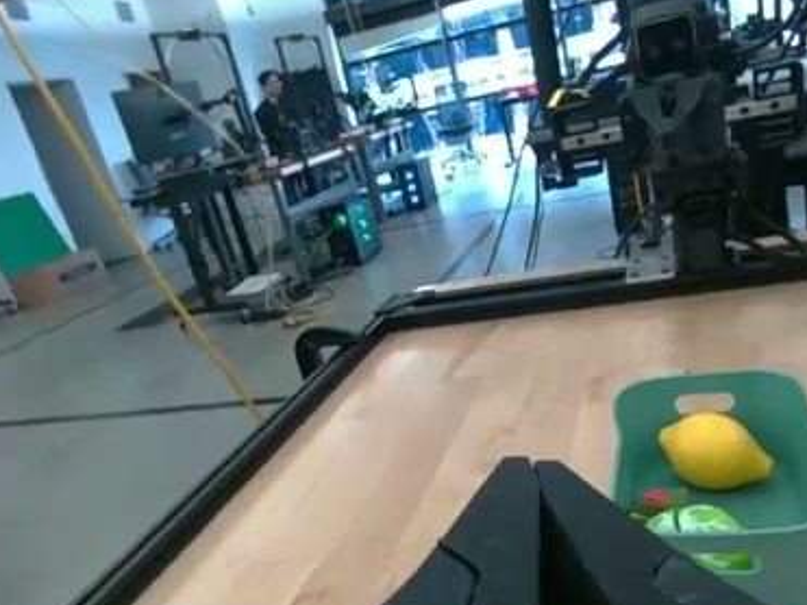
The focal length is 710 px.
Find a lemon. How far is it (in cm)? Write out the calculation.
Position in the image: (714, 453)
Endpoints: (678, 474), (750, 433)
Apparent size = √((750 - 678)² + (474 - 433)²) = 83 px
Real size ≈ 4.5 cm
Distance from the camera = focal length · real size / apparent size = 710 · 4.5 / 83 = 38.5 cm
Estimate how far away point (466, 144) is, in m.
4.816
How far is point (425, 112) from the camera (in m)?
4.782
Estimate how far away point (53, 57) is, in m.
4.646
